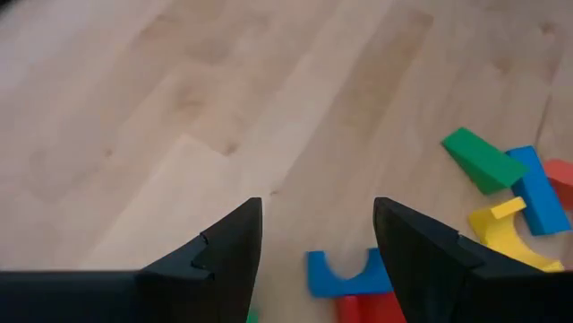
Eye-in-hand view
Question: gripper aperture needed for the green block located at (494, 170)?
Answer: About 3.4 centimetres

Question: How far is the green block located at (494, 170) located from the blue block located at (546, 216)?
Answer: About 5.7 centimetres

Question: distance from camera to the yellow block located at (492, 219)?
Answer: About 22.2 centimetres

